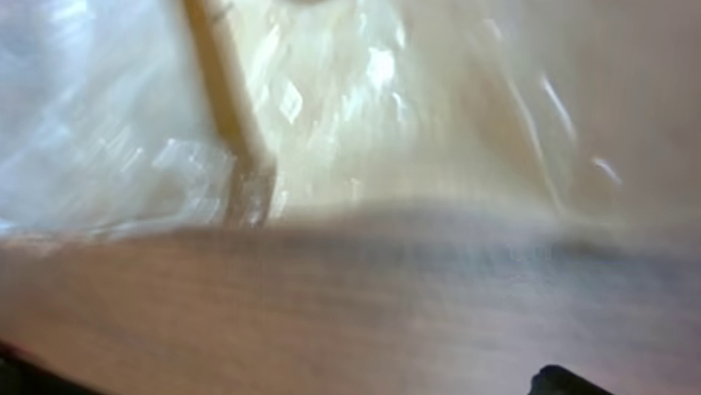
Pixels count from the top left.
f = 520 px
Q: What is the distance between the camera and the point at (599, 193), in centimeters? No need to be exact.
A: 9 centimeters or so.
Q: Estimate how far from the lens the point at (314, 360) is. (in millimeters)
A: Roughly 172 millimeters from the viewpoint.
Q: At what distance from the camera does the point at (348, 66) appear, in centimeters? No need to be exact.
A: Approximately 9 centimeters.
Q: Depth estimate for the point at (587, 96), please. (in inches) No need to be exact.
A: The depth is 3 inches.
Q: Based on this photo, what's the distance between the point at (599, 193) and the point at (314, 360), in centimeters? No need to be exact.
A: 11 centimeters or so.
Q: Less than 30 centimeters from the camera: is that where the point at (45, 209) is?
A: yes
